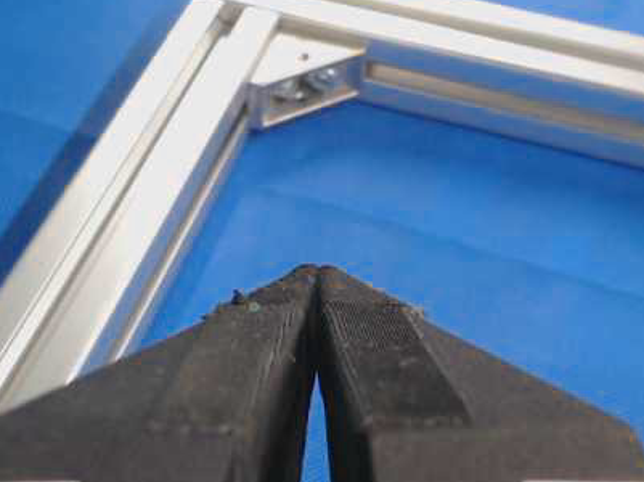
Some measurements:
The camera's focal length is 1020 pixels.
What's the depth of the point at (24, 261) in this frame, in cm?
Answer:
21.3 centimetres, roughly.
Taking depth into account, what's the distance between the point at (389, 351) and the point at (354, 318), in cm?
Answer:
Just about 1.4 centimetres.
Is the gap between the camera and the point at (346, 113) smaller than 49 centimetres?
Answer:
yep
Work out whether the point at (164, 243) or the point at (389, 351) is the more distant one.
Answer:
The point at (164, 243) lies farther out.
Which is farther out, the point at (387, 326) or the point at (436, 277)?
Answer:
The point at (436, 277) is the farther one.
